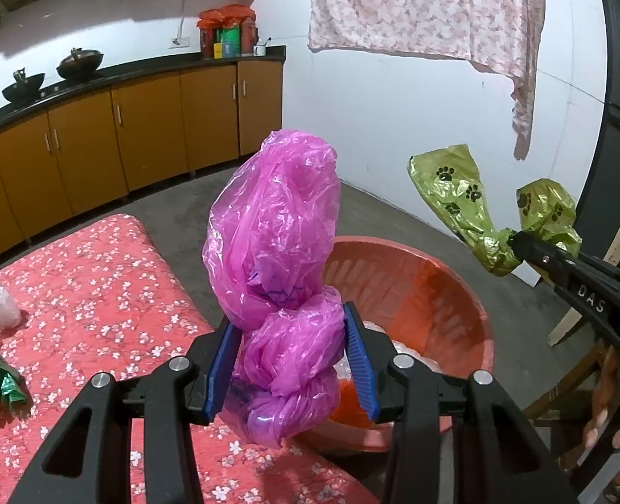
What's the distance from my viewpoint to pixel column 252, row 319, in millimetres? Digits only.

98

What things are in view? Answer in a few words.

plastic bags, basket, flowered cloths, cabinets, pans, grippers

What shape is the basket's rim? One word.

round

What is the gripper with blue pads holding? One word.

bag

Estimate how far from the lens the red basket at column 449, row 290 is. Report lengths in millimetres. Digits only.

331

